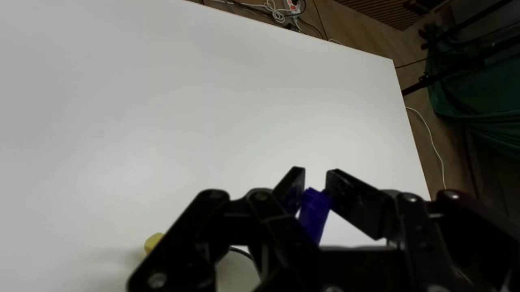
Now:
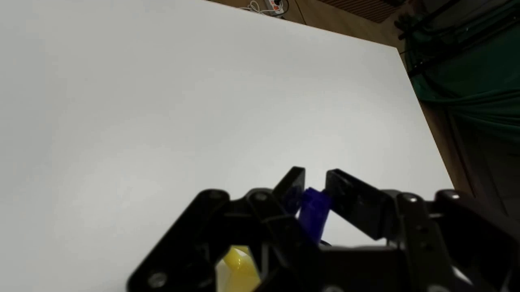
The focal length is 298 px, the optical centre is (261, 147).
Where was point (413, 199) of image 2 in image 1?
on the gripper
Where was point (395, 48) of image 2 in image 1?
[391, 62]
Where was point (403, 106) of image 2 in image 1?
[388, 121]
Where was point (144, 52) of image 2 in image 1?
[105, 47]
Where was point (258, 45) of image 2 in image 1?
[232, 48]
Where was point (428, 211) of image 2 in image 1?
on the gripper
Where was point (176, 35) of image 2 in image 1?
[143, 33]
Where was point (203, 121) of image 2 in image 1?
[157, 119]
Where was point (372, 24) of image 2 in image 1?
[393, 31]
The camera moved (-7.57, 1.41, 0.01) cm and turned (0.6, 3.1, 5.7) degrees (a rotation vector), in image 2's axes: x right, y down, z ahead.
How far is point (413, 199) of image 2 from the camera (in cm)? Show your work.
Same point in image 1: it moves with the camera, so can't triangulate
Depth by eye ~ 12.0 cm
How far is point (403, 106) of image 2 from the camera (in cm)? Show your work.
Same point in image 1: (388, 121)
Lens distortion: small
Without the rotation = (388, 121) rotated by (-0.6, -3.1, -5.7) degrees = (366, 113)
Parallax in x = 366 - 403 = -37 px
Pixels from centre = 366 - 261 = 105 px
Depth = (focal length * move right - pixels from centre * move ahead) / parallax = (298 * (-7.57) - 105 * 0.01) / (-37) = (-2255.86 - 1.05) / (-37) = -2256.91 / (-37) = 61.0 cm
